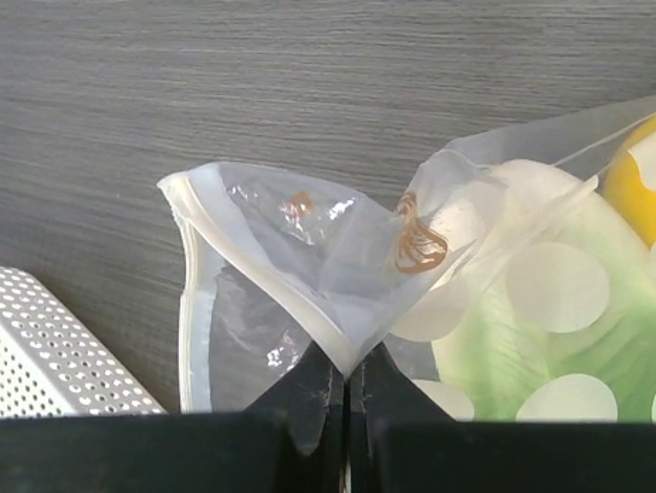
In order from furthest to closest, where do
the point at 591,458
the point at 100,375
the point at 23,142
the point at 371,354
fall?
the point at 23,142
the point at 100,375
the point at 371,354
the point at 591,458

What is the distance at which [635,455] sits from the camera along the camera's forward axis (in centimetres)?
3.2

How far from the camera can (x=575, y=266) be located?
20.1 centimetres

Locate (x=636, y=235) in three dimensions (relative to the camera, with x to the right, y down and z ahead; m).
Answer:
(0.116, -0.004, 0.202)

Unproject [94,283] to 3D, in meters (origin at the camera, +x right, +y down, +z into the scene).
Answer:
(-0.185, 0.030, 0.450)

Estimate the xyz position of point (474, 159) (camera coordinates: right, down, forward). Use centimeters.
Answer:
(8.0, -4.7, 29.8)

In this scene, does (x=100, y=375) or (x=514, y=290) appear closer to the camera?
(x=514, y=290)

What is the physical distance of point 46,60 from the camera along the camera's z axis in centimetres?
47.6

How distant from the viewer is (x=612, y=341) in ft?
0.65

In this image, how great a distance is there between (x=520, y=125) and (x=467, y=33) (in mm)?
59

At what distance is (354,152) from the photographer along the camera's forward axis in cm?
33.6

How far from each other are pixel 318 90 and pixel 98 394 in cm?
23.8

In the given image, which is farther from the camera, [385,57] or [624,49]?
[385,57]

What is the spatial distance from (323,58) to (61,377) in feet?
0.84

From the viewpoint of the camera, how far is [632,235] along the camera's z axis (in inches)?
7.92

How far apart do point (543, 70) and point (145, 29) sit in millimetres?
289

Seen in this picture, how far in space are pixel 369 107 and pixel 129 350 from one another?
26.0 cm

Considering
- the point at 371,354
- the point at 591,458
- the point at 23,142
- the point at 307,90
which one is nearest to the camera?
the point at 591,458

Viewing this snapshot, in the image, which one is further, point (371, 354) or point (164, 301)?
point (164, 301)

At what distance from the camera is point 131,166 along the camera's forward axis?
0.43 m

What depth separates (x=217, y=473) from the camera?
33mm

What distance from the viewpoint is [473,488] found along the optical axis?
0.03 meters

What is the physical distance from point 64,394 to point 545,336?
28.2cm
